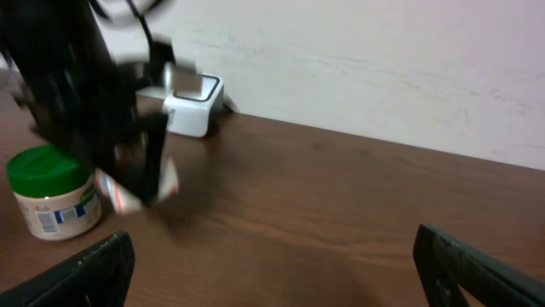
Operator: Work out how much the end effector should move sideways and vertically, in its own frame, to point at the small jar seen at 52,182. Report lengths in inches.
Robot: Aligning the claw with the small jar seen at 52,182 in the end effector's frame takes 7.9 in to the left and 2.3 in down.
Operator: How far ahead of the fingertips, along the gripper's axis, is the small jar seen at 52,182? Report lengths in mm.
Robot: 145 mm ahead.
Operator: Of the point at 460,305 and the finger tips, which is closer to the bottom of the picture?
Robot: The point at 460,305 is closer to the bottom edge than the finger tips.
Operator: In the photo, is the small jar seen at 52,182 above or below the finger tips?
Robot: In the photo, the small jar seen at 52,182 is above the finger tips.
